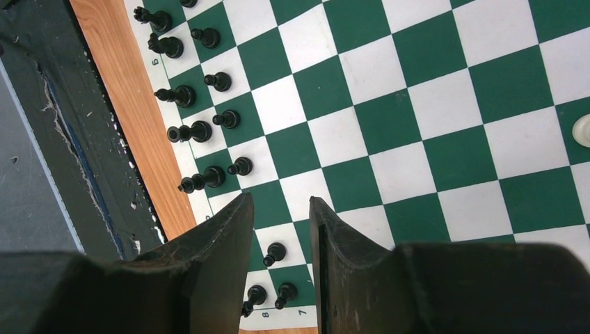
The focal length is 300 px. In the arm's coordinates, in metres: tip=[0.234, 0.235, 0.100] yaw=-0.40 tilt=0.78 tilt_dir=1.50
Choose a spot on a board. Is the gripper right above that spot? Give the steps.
Board: pixel (410, 102)
Where the gripper would land: (319, 172)
Offset right in the image ≈ 0.063 m
Offset up in the image ≈ 0.052 m
Image right, in the arm's axes = (cos(yaw), sin(yaw)) = (cos(-0.40), sin(-0.40)) = (0.921, -0.389)
Image up, in the arm's axes = (-sin(yaw), cos(yaw)) = (0.389, 0.921)
Move = offset right × image right + offset up × image up = 0.063 × (0.921, -0.389) + 0.052 × (0.389, 0.921) = (0.078, 0.023) m
Target = tip + move = (0.234, 0.235) + (0.078, 0.023) = (0.312, 0.258) m
Length of the move = √(0.078² + 0.023²) = 0.081 m
Lined up (within 0.02 m)? 0.081 ≥ 0.02, so no
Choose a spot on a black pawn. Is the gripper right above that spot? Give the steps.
Black pawn: pixel (220, 80)
Where the gripper would land: (319, 172)
Offset right in the image ≈ -0.080 m
Offset up in the image ≈ 0.073 m
Image right, in the arm's axes = (cos(yaw), sin(yaw)) = (cos(-0.40), sin(-0.40)) = (0.921, -0.389)
Image up, in the arm's axes = (-sin(yaw), cos(yaw)) = (0.389, 0.921)
Move = offset right × image right + offset up × image up = -0.080 × (0.921, -0.389) + 0.073 × (0.389, 0.921) = (-0.045, 0.098) m
Target = tip + move = (0.234, 0.235) + (-0.045, 0.098) = (0.189, 0.333) m
Length of the move = √((-0.045)² + 0.098²) = 0.108 m
Lined up (within 0.02 m)? 0.108 ≥ 0.02, so no
